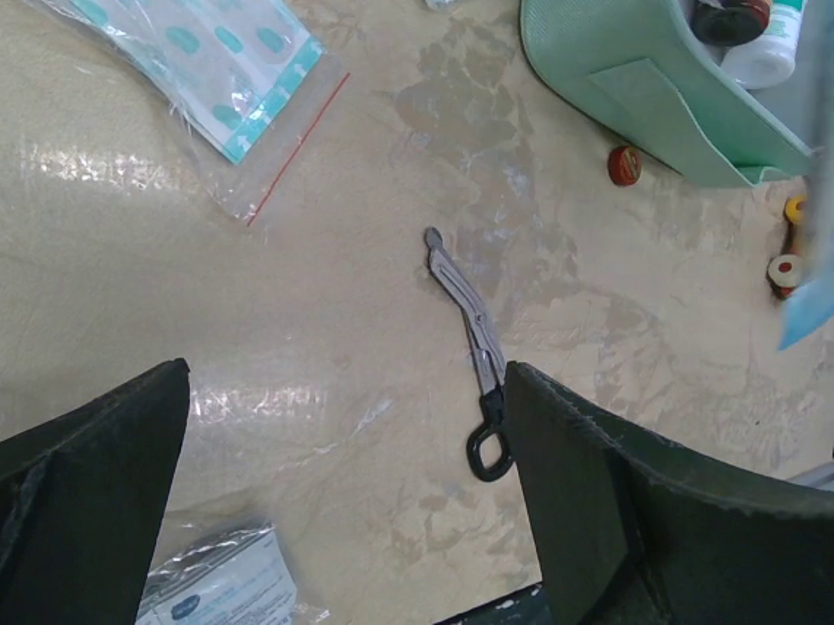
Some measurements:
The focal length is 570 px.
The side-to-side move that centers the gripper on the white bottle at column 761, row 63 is 11 in right.
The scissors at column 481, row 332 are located 7 in from the end effector's fingertips.
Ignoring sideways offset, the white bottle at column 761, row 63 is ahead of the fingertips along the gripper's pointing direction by 12 in.
